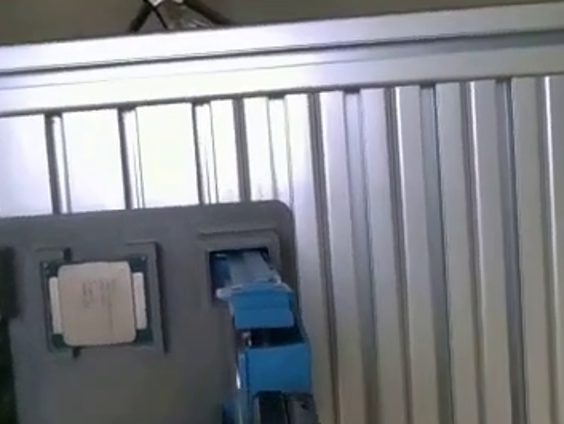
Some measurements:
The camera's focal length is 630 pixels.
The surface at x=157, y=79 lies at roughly 33cm from the camera.
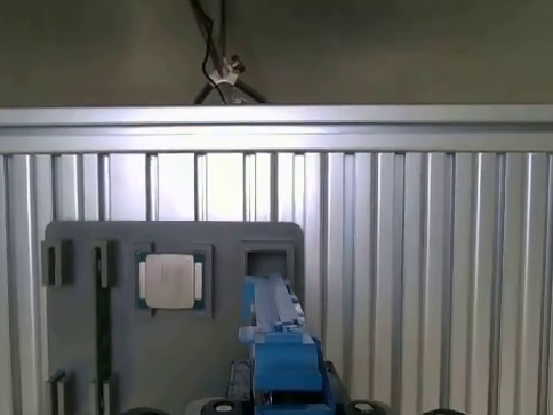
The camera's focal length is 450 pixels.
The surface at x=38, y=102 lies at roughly 116cm from the camera.
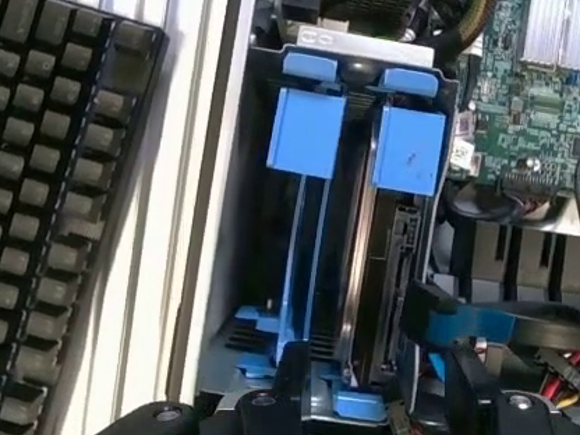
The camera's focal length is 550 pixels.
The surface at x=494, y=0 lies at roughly 23cm from the camera.
